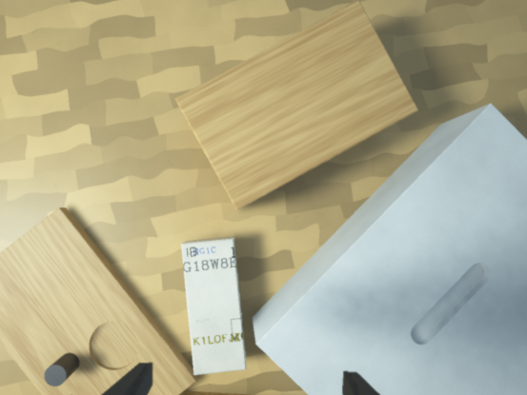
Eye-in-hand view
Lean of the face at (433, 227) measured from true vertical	90 degrees
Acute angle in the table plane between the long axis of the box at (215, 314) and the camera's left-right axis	84 degrees
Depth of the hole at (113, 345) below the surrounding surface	0.003 m
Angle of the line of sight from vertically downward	5 degrees
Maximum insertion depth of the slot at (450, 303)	0.005 m
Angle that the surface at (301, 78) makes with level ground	0 degrees
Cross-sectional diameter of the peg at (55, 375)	0.014 m
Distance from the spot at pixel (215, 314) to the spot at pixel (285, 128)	0.127 m
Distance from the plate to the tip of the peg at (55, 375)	0.019 m
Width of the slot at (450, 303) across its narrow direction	0.013 m
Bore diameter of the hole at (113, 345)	0.035 m
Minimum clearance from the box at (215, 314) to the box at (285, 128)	0.019 m
